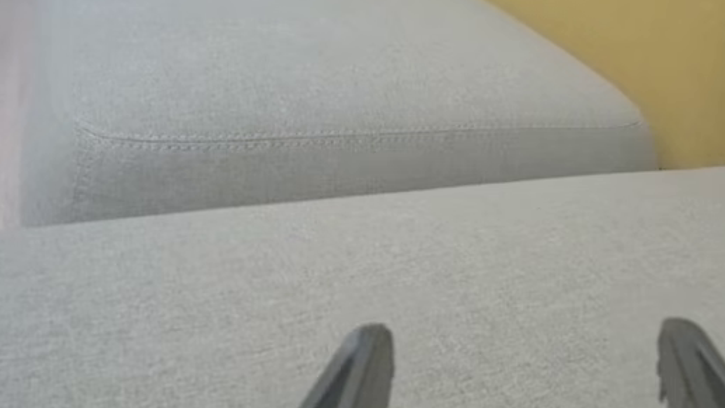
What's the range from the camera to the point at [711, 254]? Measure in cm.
33.6 cm.

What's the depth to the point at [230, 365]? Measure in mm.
248 mm.

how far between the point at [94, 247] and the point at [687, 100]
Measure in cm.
59.5 cm.

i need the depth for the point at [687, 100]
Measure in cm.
69.1 cm.

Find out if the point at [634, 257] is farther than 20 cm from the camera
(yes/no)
Yes.

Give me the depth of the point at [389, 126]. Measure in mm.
590 mm.

